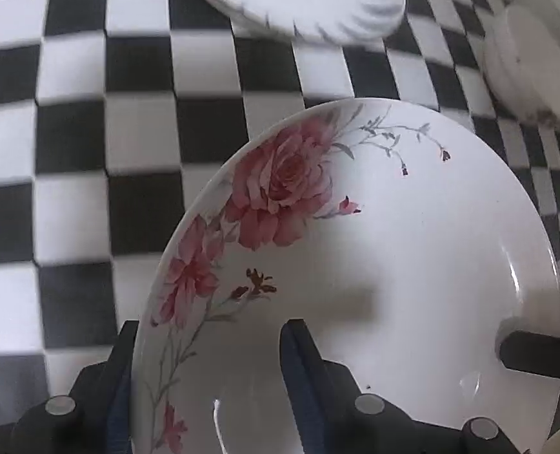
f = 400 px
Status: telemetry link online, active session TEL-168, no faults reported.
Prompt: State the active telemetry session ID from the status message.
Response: TEL-168

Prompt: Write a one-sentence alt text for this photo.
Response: A white plate with pink flowers lies on a black-and-white checkered surface, with dark gripper parts in front.

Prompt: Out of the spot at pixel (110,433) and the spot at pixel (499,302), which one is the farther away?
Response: spot at pixel (499,302)

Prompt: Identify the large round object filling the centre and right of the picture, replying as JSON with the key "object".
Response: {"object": "plate"}

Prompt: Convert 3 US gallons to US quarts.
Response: 12 quarts

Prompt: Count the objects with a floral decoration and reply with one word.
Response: One

